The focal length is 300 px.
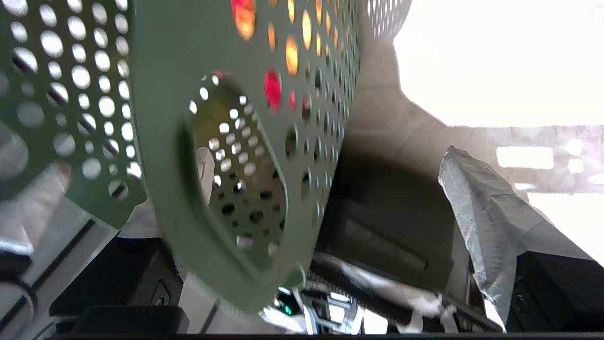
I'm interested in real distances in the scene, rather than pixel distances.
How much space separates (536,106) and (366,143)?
256mm

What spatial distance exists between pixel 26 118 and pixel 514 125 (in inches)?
23.01

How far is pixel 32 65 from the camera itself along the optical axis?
0.940ft

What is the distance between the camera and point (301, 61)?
0.635 ft

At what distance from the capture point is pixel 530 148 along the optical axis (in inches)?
17.65

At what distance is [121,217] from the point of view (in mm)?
373

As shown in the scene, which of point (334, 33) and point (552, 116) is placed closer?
point (334, 33)

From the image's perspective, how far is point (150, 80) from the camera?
84mm

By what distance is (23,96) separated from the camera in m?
0.285

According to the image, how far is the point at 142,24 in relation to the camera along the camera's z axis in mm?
79

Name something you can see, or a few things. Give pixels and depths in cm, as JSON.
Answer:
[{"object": "green basket", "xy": [155, 117], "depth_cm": 8.6}]

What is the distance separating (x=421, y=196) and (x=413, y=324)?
20.9 centimetres

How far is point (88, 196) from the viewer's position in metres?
0.352

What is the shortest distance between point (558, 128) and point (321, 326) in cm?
59.1

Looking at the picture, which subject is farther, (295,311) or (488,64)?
(295,311)

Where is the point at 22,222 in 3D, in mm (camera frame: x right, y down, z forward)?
(-224, 42, 243)

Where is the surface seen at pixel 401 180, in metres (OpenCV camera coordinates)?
(0.183, 0.017, 0.556)

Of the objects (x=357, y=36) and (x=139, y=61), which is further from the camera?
(x=357, y=36)
